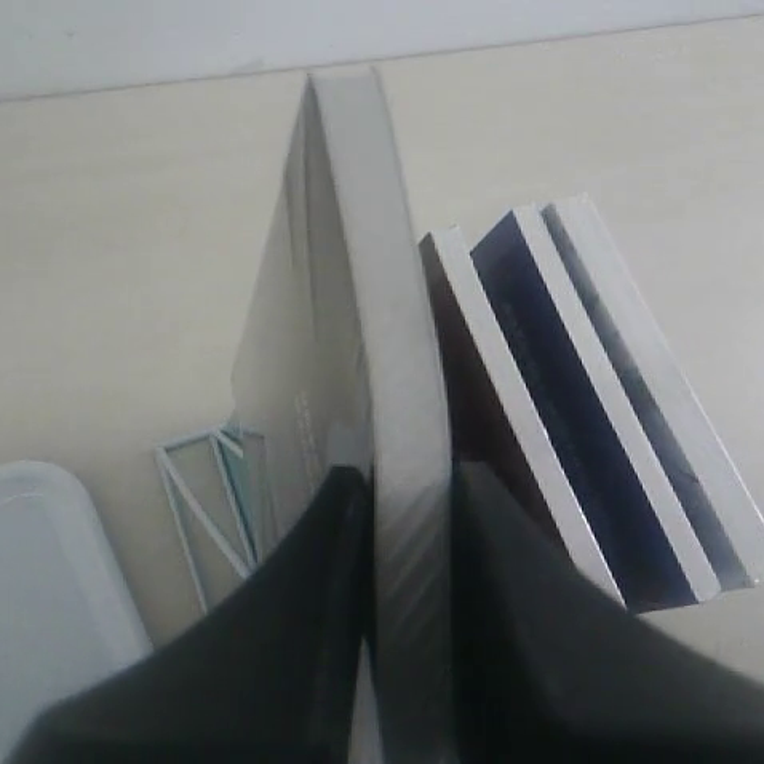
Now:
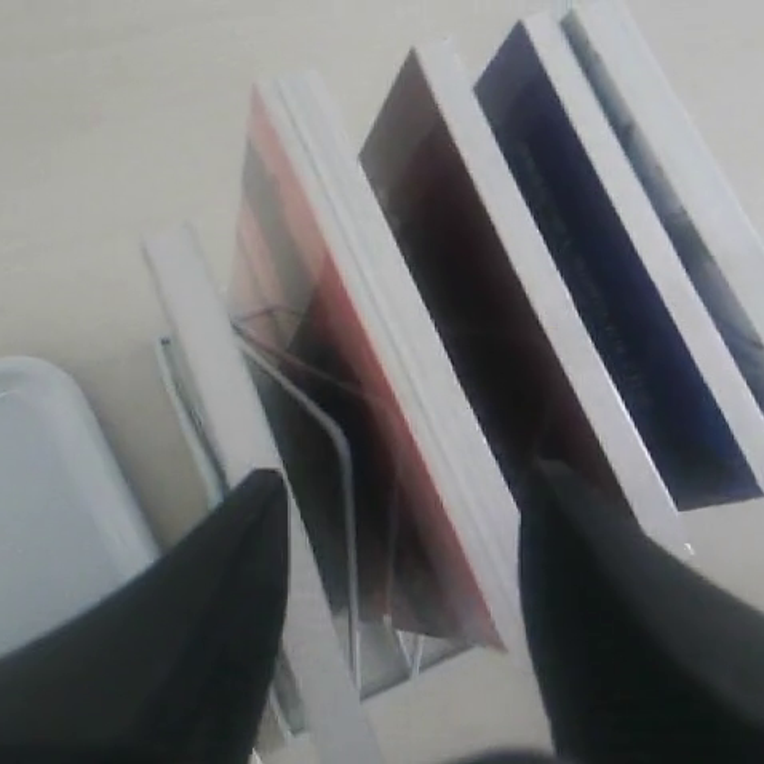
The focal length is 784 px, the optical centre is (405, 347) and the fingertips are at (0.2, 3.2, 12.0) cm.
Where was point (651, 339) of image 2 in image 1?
[608, 468]
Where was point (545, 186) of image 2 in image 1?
[525, 340]
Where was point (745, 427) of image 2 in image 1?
[683, 547]
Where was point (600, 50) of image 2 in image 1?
[571, 236]
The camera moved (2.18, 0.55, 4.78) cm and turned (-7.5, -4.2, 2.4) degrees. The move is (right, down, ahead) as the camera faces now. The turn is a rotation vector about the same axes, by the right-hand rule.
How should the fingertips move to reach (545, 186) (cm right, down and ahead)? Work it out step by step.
Match in image 1: (525, 340)
Lens distortion: small
With the camera's turn undone = (525, 340) rotated by (7.5, 4.2, -2.4) degrees = (584, 229)
Shift in y = 229 - 186 = 43 px
Pixels from centre = 229 - 347 = -118 px
Depth = (focal length * move down - pixels from centre * move ahead) / shift = (784 * 0.55 - (-118) * 4.78) / 43 = (431.2 - (-564.04)) / 43 = 995.24 / 43 = 23.1 cm
Right of the camera = (x - centre x) * depth / focal length = (545 - 405) * 23.1 / 784 = 4.1 cm
Down from the camera = (y - centre y) * depth / focal length = (186 - 347) * 23.1 / 784 = -4.7 cm
Offset = (right, down, depth) - fingertips = (4.1, -4.7, 23.1) - (0.2, 3.2, 12.0) = (3.9, -7.9, 11.1) cm
If I closed now, would that point be between the fingertips? no
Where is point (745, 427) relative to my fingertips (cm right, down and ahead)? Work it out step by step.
Match in image 1: (683, 547)
Lens distortion: small
With the camera's turn undone = (683, 547) rotated by (7.5, 4.2, -2.4) degrees = (748, 432)
Shift in y = 432 - 427 = 5 px, too small to triangulate
Depth by eye: about 19.5 cm
Right of the camera = (x - centre x) * depth / focal length = (745 - 405) * 19.5 / 784 = 8.5 cm
Down from the camera = (y - centre y) * depth / focal length = (427 - 347) * 19.5 / 784 = 2.0 cm
Offset = (right, down, depth) - fingertips = (8.5, 2.0, 19.5) - (0.2, 3.2, 12.0) = (8.3, -1.2, 7.5) cm
If I closed now, would that point be between the fingertips? no
